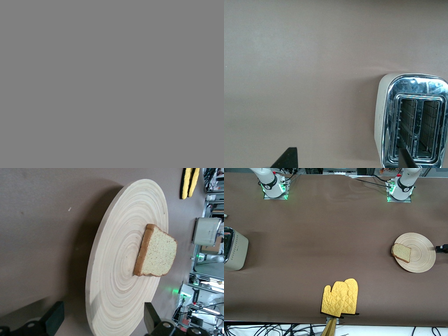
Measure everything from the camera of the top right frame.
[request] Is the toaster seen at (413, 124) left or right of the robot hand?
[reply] right
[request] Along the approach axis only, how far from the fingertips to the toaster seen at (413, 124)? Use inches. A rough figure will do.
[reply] 9
